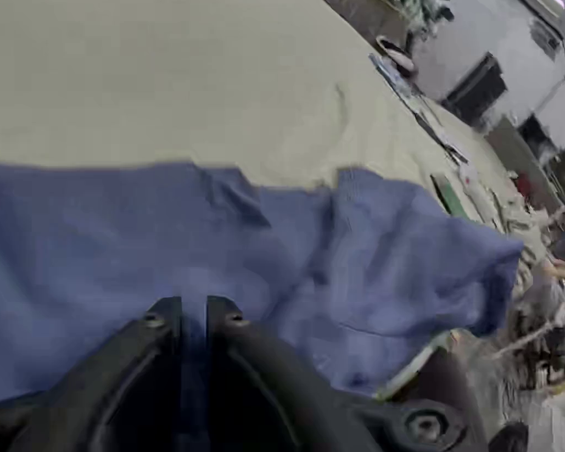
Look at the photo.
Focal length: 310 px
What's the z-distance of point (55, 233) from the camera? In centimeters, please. Approx. 10.9 centimeters.
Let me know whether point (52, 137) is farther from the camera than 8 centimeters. Yep.
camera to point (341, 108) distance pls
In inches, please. Approx. 15.3 inches.
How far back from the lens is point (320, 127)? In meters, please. Approx. 0.321 meters.
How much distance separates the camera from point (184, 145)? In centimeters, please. Approx. 18.5 centimeters.
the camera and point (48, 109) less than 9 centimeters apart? Nope.
